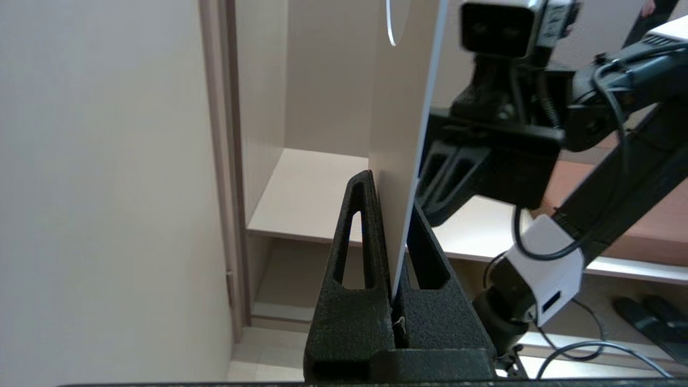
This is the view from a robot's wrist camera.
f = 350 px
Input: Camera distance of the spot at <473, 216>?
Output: 38 inches
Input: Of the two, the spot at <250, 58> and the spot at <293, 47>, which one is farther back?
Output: the spot at <293, 47>
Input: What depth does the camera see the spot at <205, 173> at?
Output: 25 inches
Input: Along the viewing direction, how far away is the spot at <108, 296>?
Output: 15 inches
